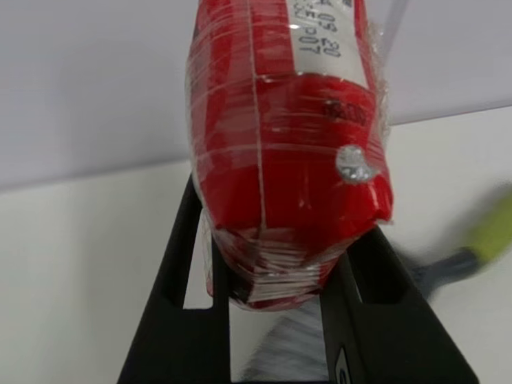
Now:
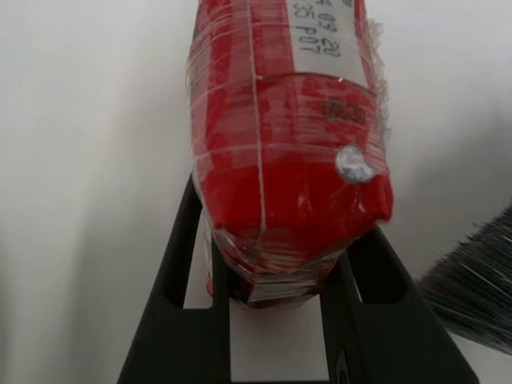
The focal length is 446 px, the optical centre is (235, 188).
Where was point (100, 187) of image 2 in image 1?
[80, 376]
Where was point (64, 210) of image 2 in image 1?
out of view
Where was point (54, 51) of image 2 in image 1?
[31, 303]
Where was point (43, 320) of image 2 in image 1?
out of view
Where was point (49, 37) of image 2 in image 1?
[26, 294]
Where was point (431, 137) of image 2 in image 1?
hidden
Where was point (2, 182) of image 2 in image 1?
out of view
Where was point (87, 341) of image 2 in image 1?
out of view
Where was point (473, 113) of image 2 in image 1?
hidden
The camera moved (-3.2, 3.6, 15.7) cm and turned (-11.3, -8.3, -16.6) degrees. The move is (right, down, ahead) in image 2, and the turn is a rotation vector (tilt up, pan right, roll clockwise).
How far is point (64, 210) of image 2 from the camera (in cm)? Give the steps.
Same point in image 1: out of view, so can't triangulate
Depth: about 15.2 cm
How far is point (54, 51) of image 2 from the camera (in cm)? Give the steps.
Same point in image 1: (31, 303)
Lens distortion: small
Without the rotation = (31, 303) rotated by (11.3, 8.3, 16.6) degrees = (97, 161)
Shift in y = 161 - 51 = 110 px
Pixels from centre = 161 - 188 = -27 px
Depth = (focal length * move down - pixels from centre * move ahead) / shift = (446 * 3.6 - (-27) * 15.7) / 110 = (1605.6 - (-423.9)) / 110 = 2029.5 / 110 = 18.4 cm
